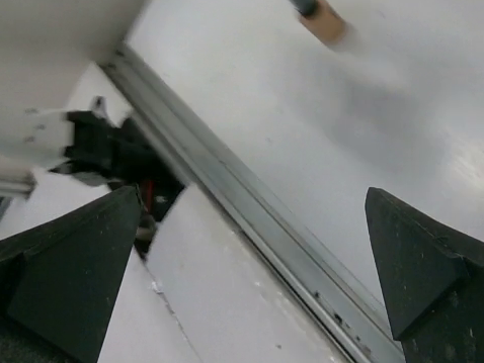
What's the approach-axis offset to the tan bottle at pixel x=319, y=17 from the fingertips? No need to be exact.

About 30 centimeters along the axis.

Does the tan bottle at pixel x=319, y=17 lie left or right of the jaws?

Hmm, right.

